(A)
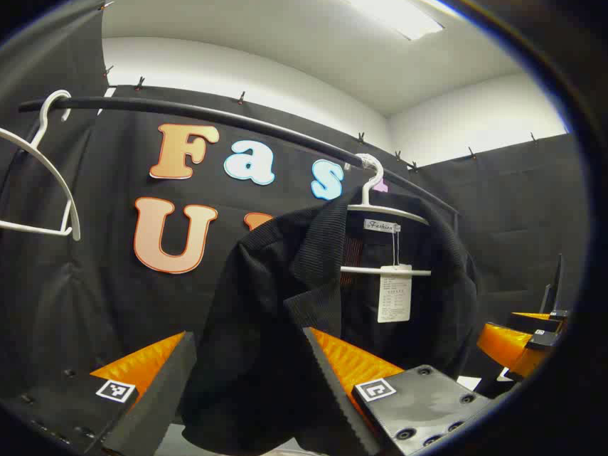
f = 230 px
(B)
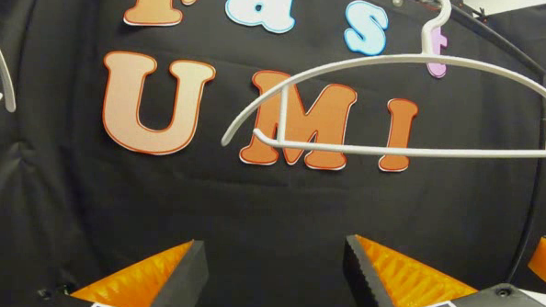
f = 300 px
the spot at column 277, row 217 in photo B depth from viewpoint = 80 cm
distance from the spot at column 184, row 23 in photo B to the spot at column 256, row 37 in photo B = 23 cm
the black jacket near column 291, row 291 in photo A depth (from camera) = 30 cm
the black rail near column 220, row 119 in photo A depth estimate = 22 cm
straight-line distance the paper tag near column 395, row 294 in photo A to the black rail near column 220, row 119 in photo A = 36 cm
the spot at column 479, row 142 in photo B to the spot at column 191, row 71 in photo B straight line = 113 cm
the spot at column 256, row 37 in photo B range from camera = 82 cm
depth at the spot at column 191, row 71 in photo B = 74 cm
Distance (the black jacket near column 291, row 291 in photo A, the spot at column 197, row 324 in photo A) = 60 cm
